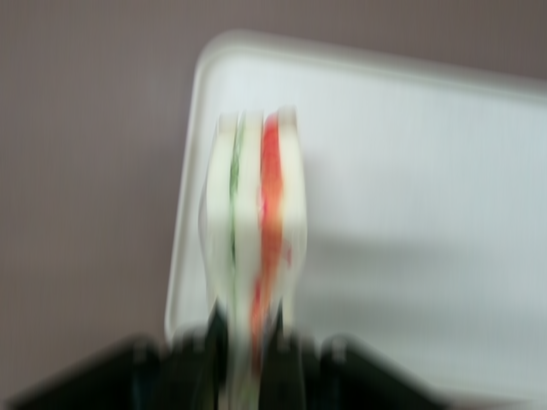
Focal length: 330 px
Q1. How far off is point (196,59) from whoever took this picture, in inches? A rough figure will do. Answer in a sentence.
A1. The camera is 10 in from point (196,59).

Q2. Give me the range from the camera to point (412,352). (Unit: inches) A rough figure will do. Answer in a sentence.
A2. Its depth is about 12 in.

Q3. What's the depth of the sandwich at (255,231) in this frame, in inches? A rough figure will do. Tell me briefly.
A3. Somewhere near 5 in.

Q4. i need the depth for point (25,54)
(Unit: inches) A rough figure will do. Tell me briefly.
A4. Somewhere near 10 in.

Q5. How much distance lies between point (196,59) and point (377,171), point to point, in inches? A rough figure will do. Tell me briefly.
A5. Around 7 in.

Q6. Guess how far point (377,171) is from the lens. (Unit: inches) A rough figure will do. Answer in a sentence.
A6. That's 11 in.

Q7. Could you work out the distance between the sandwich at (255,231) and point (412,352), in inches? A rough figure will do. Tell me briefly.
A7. Close to 9 in.

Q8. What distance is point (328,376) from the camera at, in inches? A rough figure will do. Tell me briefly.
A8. 4 in from the camera.

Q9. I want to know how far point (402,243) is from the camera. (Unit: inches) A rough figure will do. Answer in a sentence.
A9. The depth is 11 in.

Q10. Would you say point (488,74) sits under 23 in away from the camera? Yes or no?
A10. Yes

